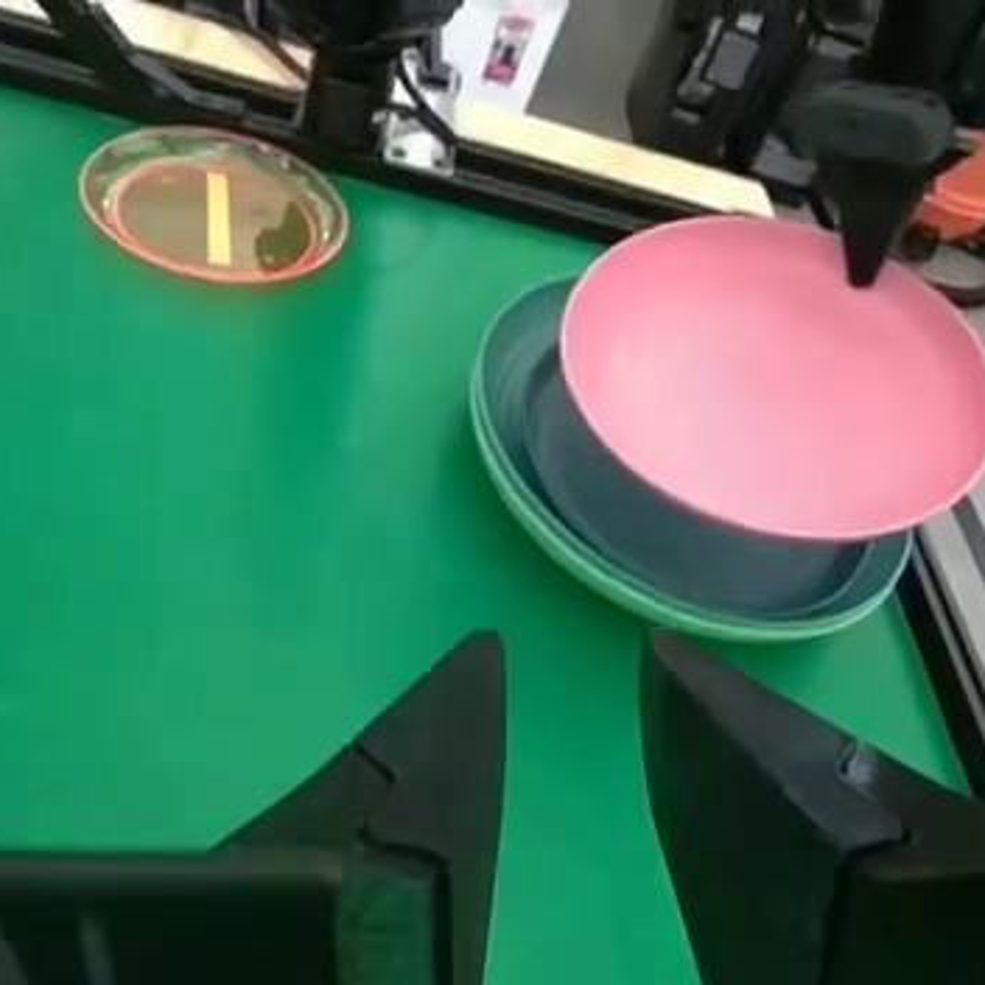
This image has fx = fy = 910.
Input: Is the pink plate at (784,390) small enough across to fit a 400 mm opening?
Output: yes
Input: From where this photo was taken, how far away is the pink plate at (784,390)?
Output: 0.437 m
